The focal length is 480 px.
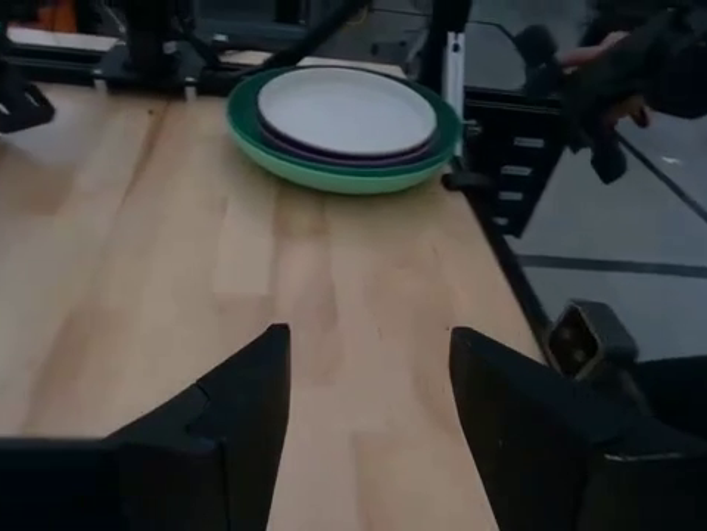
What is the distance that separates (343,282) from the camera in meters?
0.385

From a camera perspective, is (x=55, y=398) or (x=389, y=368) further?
(x=389, y=368)

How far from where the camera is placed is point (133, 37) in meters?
0.566

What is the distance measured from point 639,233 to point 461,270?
2.163 m

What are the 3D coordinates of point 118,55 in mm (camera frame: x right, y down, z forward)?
(-304, -271, 603)

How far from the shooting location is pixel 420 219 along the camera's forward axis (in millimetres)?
472

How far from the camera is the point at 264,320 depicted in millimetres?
341

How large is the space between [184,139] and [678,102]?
474mm

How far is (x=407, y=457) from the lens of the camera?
0.280 meters

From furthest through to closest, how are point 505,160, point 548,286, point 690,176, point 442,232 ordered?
point 690,176 > point 548,286 > point 505,160 > point 442,232

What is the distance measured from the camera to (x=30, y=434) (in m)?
0.249

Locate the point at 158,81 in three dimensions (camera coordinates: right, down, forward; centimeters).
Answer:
(-24.2, -22.7, 58.1)

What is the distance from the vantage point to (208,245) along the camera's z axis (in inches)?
15.41

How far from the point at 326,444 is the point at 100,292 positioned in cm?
19.5

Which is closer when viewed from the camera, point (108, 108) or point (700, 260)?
point (108, 108)

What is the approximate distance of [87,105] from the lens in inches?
21.50

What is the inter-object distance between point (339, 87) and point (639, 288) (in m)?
1.773
